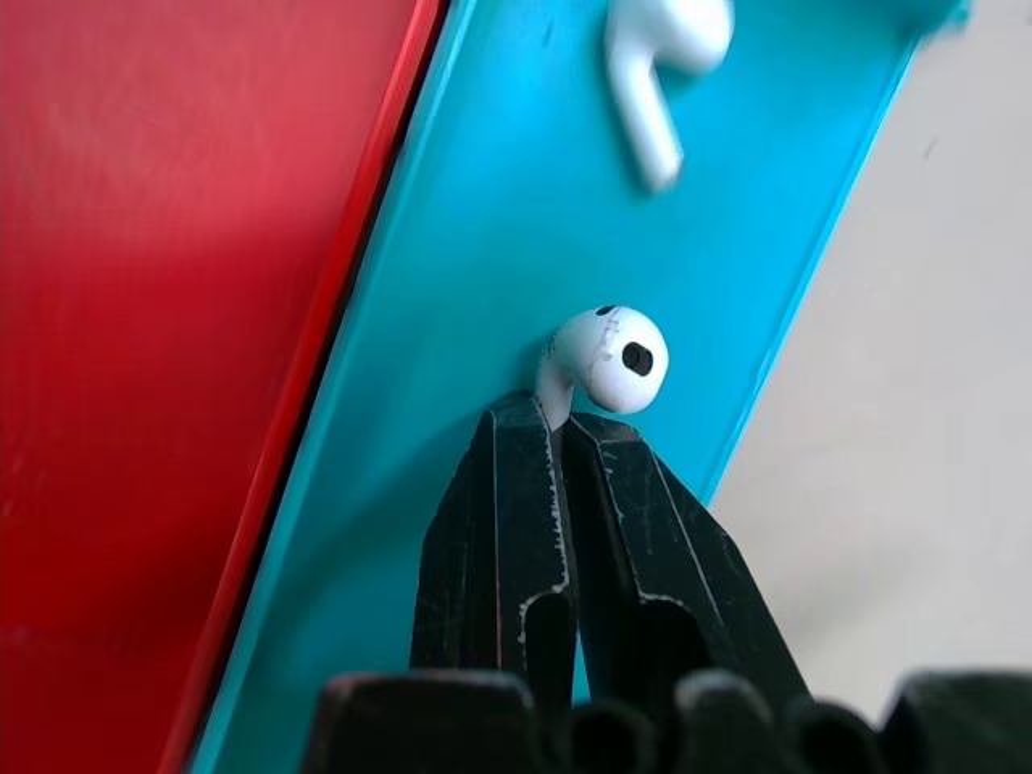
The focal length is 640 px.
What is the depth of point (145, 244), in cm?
8.7
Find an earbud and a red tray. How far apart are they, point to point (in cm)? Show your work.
Earbud: pixel (607, 353), depth ≈ 8.3 cm
Red tray: pixel (191, 144), depth ≈ 8.5 cm
Gap across the image ≈ 6.3 cm
Depth gap = 8.5 - 8.3 = 0.2 cm
Straight-line distance = √(gap across the image² + depth gap²) = √(6.3² + 0.2²) = 6.3 cm
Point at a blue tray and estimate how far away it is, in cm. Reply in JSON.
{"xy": [518, 224], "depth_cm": 9.7}
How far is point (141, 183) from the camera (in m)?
0.085
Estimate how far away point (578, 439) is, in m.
0.087
